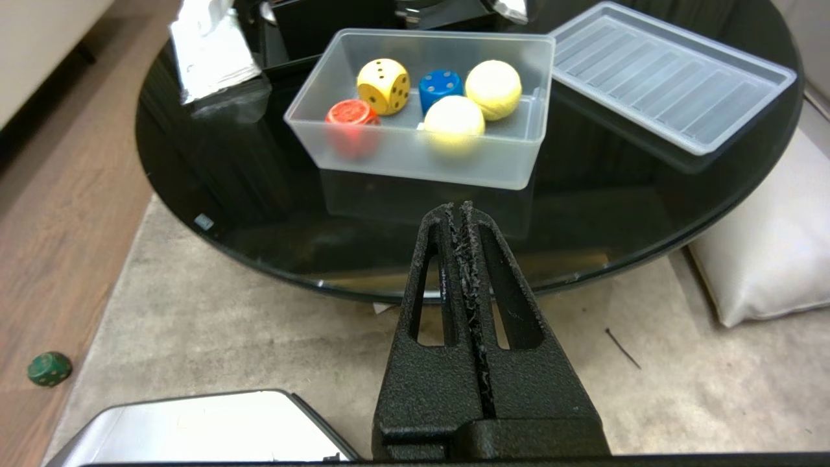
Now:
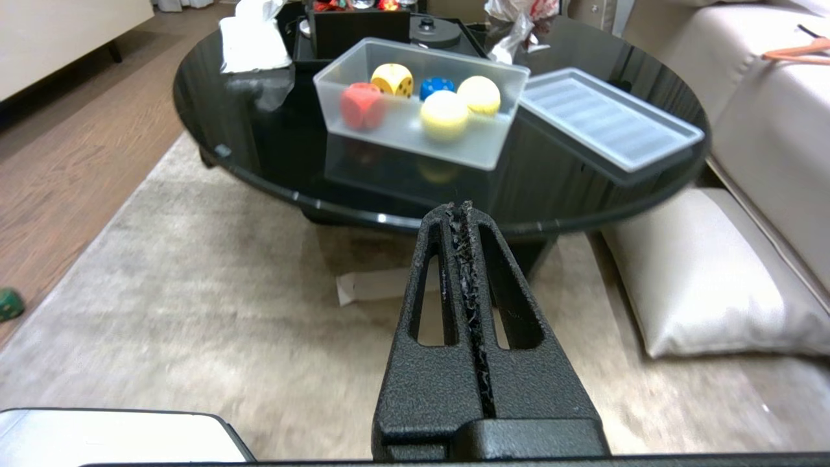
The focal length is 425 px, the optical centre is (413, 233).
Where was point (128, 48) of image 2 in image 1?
[98, 44]
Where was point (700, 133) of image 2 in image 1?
[791, 75]
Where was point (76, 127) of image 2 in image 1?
[70, 152]
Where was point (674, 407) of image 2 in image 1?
[757, 377]
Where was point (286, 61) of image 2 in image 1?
[255, 70]
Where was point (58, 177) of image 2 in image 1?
[67, 214]
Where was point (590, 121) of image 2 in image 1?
[637, 83]
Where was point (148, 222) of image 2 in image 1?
[165, 250]
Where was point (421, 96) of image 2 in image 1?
[422, 102]
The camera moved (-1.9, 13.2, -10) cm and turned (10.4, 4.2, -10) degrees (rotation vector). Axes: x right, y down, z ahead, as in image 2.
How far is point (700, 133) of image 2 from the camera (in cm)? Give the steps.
Match in image 1: (791, 75)
Lens distortion: small
With the camera's turn undone = (791, 75) rotated by (-10.4, -4.2, 10) degrees = (740, 222)
Shift in y = 222 - 133 = 89 px
Pixels from centre = 222 - 233 = -11 px
Depth = (focal length * move down - pixels from centre * move ahead) / shift = (425 * 13.2 - (-11) * (-10)) / 89 = (5610 - 110) / 89 = 5500 / 89 = 61.8 cm
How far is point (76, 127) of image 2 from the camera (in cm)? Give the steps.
Match in image 1: (70, 152)
Lens distortion: small
With the camera's turn undone = (70, 152) rotated by (-10.4, -4.2, 10) degrees = (41, 165)
Shift in y = 165 - 127 = 38 px
Pixels from centre = 165 - 233 = -68 px
Depth = (focal length * move down - pixels from centre * move ahead) / shift = (425 * 13.2 - (-68) * (-10)) / 38 = (5610 - 680) / 38 = 4930 / 38 = 129.7 cm
